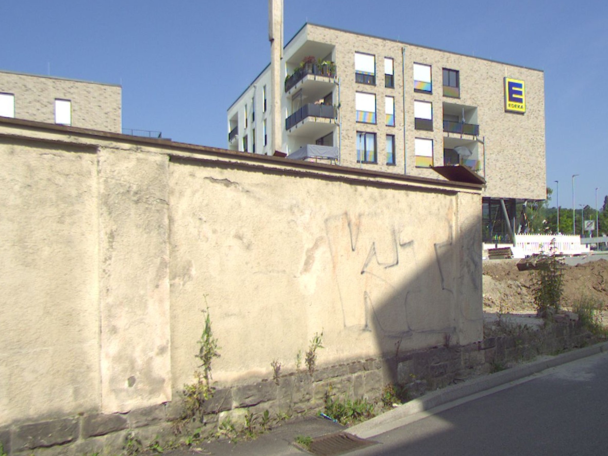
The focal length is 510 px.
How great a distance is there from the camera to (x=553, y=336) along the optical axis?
26.6ft

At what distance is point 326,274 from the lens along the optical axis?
17.7 feet

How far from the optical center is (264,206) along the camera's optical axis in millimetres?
4981

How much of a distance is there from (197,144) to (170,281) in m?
1.14

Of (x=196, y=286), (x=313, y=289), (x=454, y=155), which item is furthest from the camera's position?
(x=454, y=155)

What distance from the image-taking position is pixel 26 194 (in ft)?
12.3

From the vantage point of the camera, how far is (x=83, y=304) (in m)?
3.94

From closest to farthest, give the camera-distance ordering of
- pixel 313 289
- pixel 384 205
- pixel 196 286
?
pixel 196 286 < pixel 313 289 < pixel 384 205

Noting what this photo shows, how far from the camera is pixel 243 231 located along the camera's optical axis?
482cm

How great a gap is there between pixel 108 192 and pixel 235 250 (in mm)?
1234

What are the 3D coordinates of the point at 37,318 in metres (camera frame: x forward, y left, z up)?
(3.73, 1.91, -0.63)

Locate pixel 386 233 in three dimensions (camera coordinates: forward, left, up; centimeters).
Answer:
(599, -98, -6)

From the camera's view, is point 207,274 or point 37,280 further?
point 207,274

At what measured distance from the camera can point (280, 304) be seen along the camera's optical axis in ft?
16.4

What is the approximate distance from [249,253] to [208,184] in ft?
2.35

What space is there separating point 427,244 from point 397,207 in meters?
0.71

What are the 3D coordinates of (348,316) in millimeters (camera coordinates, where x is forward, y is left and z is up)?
(5550, -498, -940)

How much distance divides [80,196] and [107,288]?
27.7 inches

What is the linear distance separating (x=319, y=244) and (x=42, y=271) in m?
2.58

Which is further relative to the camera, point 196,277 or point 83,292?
point 196,277

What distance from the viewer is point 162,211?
14.0 ft

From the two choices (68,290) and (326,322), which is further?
(326,322)

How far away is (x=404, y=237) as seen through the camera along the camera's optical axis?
616cm
